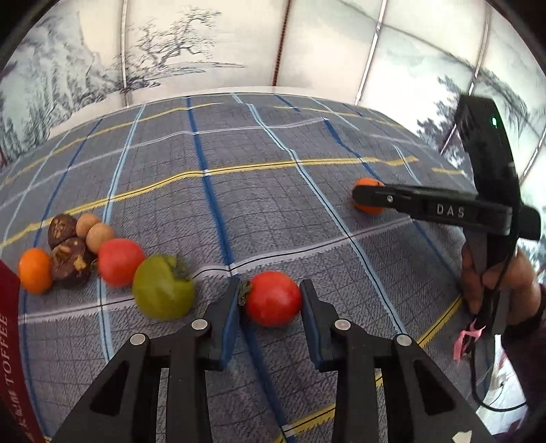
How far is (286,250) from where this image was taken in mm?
155

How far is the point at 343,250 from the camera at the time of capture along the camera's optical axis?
0.16 m

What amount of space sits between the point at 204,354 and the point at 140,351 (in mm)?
24

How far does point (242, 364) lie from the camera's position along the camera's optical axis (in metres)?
0.10

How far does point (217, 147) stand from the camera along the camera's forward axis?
0.23 metres

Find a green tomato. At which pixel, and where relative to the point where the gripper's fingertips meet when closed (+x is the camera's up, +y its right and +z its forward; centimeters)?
[163, 286], offset (0.6, -5.6, -3.4)

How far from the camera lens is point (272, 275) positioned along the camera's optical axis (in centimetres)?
11.2

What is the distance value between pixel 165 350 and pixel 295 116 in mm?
388

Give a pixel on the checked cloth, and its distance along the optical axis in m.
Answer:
(273, 164), 0.227 m

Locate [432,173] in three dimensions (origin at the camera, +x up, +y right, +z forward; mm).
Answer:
(115, 318, 314)

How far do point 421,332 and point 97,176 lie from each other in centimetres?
36.2

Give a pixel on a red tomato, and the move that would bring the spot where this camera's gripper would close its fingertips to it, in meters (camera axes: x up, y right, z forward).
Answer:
(120, 261), offset (0.016, -0.092, -0.027)

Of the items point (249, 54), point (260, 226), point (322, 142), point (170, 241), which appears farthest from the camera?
point (249, 54)

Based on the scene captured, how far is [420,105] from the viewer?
2.188 feet

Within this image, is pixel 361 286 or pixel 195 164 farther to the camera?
pixel 195 164

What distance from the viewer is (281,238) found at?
0.531 ft

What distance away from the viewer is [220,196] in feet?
0.59

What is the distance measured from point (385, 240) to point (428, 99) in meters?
0.98

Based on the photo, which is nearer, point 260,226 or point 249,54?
point 260,226

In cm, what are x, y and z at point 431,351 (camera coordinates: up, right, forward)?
(-9.6, 12.7, 11.0)
